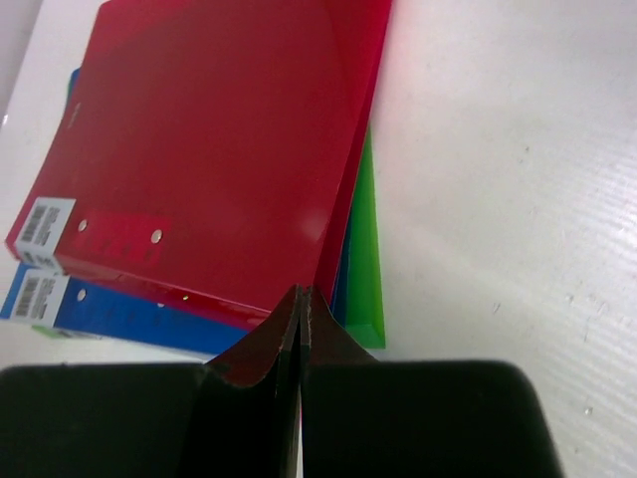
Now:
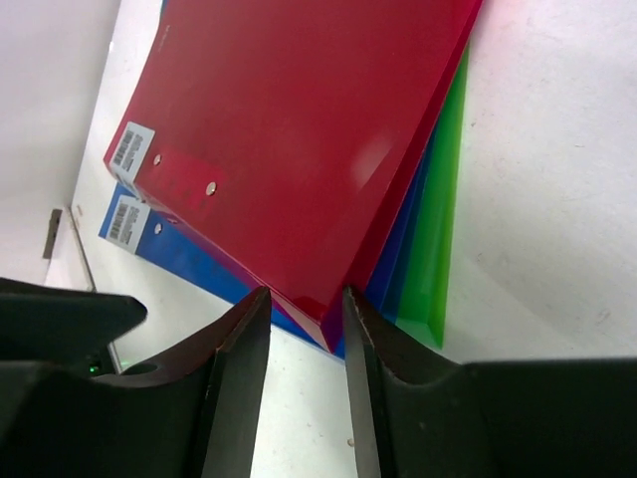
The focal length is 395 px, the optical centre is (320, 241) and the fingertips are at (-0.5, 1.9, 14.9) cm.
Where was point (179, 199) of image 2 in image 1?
[118, 255]
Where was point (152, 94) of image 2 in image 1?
[66, 166]
